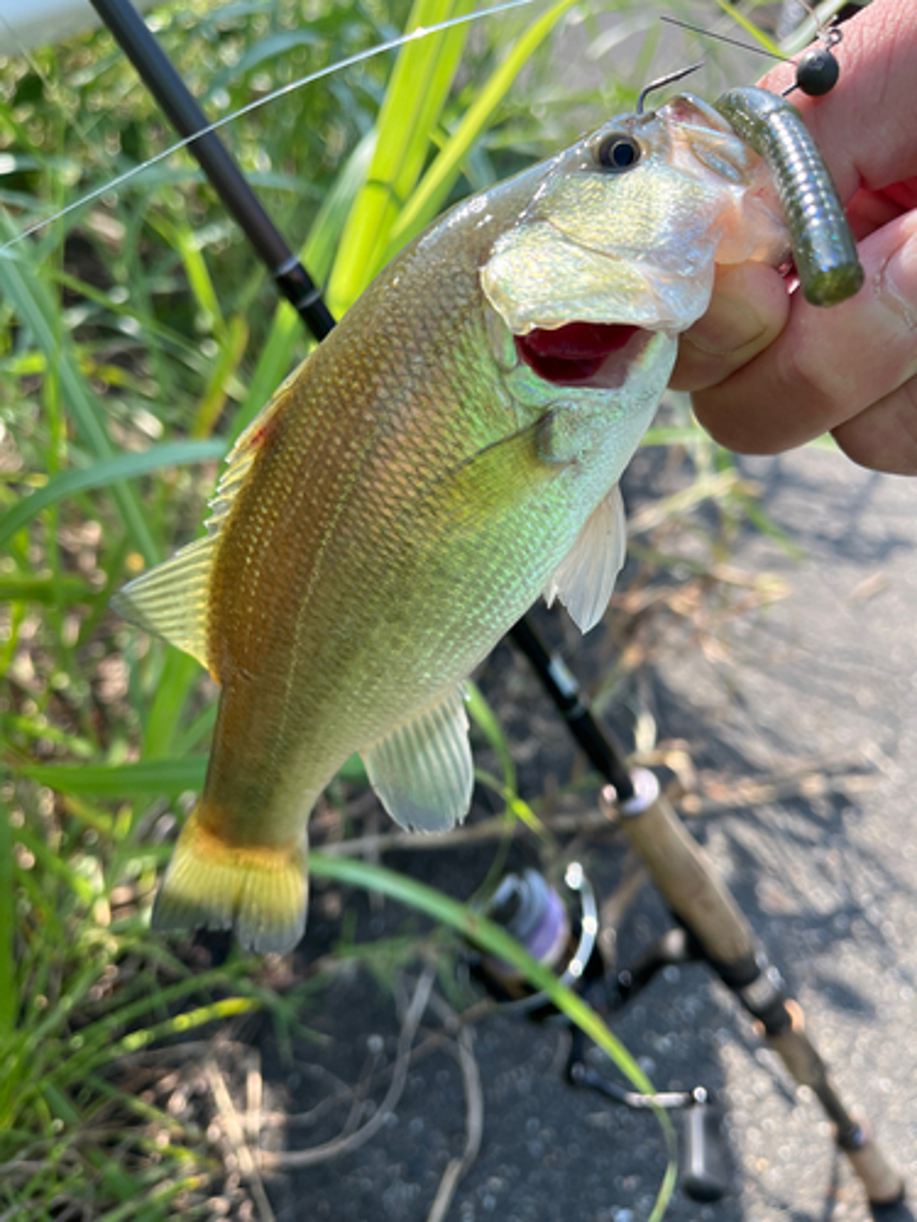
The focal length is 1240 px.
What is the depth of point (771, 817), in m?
0.48
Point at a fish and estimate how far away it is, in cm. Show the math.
Position in the image: (438, 492)
Edges: (160, 925), (695, 103)
Span in pixels = √((695 - 160)² + (925 - 103)²) = 981 px
Actual span ≈ 18.6 cm
Depth = focal length · actual span / span in pixels = 1240 · 18.6 / 981 = 23.5 cm
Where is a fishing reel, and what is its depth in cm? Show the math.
Position in the image: (607, 993)
Edges: (507, 876), (727, 1189)
Span in pixels = √((727 - 507)² + (1189 - 876)²) = 383 px
Actual span ≈ 11.6 cm
Depth = focal length · actual span / span in pixels = 1240 · 11.6 / 383 = 37.6 cm
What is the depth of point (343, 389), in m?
0.23
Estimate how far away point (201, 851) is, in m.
0.27
